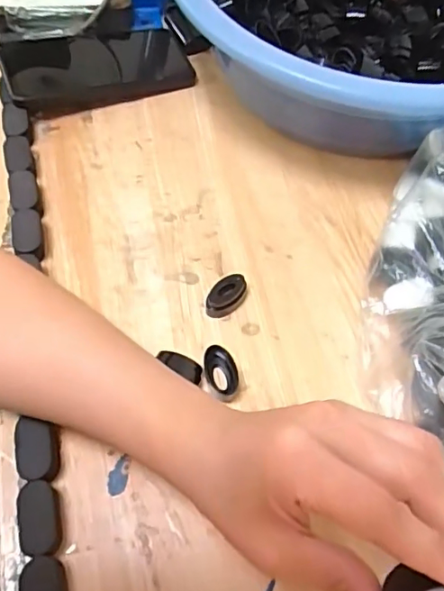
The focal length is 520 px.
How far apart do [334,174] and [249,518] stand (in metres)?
0.312

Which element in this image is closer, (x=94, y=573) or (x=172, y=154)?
(x=94, y=573)

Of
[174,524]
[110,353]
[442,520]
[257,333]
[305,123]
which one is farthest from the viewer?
[305,123]

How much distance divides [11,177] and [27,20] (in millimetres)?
176

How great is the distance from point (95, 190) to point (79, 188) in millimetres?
12

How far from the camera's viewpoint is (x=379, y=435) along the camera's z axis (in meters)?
0.205

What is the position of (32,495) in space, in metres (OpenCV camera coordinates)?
(-0.100, 0.107, 0.289)

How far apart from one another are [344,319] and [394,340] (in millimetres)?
54

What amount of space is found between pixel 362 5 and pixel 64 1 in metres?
0.285

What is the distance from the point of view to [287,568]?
0.686 ft

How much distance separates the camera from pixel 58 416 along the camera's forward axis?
27.8 centimetres

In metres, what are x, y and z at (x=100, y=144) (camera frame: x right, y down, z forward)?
(-0.102, -0.127, 0.436)

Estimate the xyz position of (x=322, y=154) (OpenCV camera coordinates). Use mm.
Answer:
(90, -125, 446)

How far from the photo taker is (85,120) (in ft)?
1.484

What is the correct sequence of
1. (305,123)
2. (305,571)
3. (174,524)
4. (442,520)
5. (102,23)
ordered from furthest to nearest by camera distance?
1. (102,23)
2. (305,123)
3. (174,524)
4. (305,571)
5. (442,520)

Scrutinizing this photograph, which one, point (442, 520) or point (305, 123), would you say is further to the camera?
point (305, 123)

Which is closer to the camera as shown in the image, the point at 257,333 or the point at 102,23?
the point at 257,333

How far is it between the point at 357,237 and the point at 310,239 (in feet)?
0.138

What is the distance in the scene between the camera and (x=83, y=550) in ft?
0.958

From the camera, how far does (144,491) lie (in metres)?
0.307

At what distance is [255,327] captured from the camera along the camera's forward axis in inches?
14.33

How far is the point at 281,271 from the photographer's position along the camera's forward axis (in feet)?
1.272

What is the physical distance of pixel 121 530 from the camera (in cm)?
29.7
